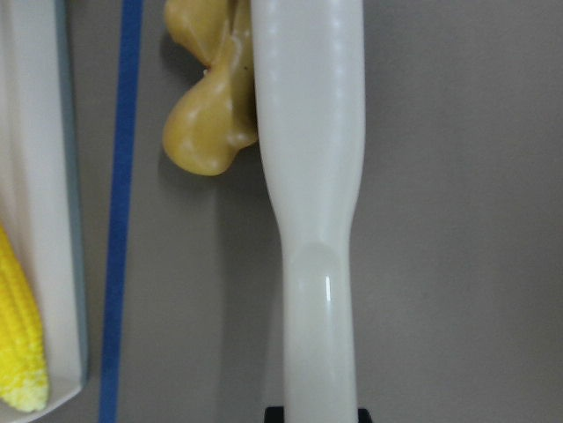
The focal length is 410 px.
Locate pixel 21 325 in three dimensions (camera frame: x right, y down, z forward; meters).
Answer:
(-0.125, 0.055, 0.194)

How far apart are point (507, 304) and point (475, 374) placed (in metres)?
0.042

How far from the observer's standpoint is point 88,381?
0.735 ft

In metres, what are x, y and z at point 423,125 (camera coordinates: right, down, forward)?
(0.071, -0.042, 0.204)

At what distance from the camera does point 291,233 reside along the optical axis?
132mm

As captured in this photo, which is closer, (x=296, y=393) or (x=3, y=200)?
(x=296, y=393)

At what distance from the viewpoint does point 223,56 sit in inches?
6.69

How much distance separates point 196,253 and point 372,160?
10.3 cm

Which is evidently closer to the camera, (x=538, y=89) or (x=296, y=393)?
(x=296, y=393)

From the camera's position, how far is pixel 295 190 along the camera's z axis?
0.131 meters

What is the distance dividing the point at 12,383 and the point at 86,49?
164 millimetres

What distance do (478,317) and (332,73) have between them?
0.162 metres

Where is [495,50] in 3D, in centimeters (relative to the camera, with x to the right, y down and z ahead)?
(10.5, -7.8, 20.0)

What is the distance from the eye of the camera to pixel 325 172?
0.427ft

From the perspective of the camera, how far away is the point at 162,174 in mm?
209

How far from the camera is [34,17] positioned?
19.4cm

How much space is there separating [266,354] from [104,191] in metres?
0.122

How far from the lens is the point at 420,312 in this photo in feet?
0.717

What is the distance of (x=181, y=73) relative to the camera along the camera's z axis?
0.203 metres

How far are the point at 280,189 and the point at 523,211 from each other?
0.486ft
